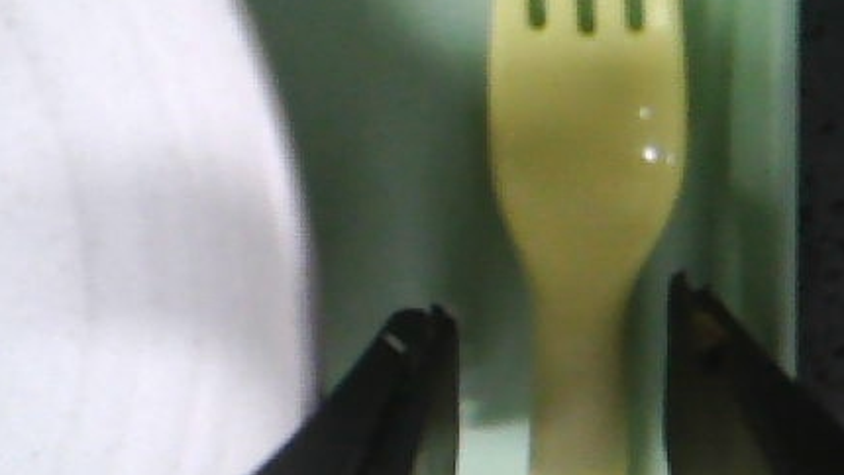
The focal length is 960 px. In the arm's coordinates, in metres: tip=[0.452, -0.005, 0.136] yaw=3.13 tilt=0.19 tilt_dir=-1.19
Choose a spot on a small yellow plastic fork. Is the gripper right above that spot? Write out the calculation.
Small yellow plastic fork: at (587, 105)
Spot straight below the gripper: (568, 341)
Error right in the picture ~ 0.004 m
Error up in the picture ~ 0.032 m
Picture right, in the arm's axes = (cos(yaw), sin(yaw)) = (cos(3.13), sin(3.13)) = (-1.000, 0.012)
Picture up, in the arm's axes = (-sin(yaw), cos(yaw)) = (-0.012, -1.000)
Move = error right * picture right + error up * picture up = 0.004 * (-1.000, 0.012) + 0.032 * (-0.012, -1.000) = (-0.004, -0.032) m
New position = tip + move = (0.452, -0.005) + (-0.004, -0.032) = (0.448, -0.037) m
Distance to move = sqrt((-0.004)**2 + (-0.032)**2) = 0.032 m
Lined up (within 0.02 m)? 0.032 >= 0.02, so no
